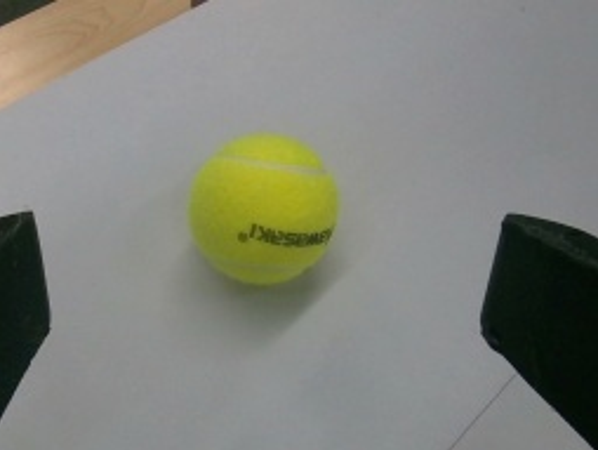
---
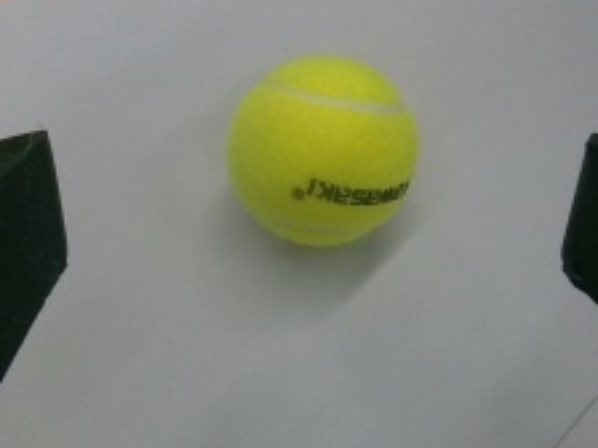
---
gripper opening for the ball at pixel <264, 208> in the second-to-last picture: 62 mm
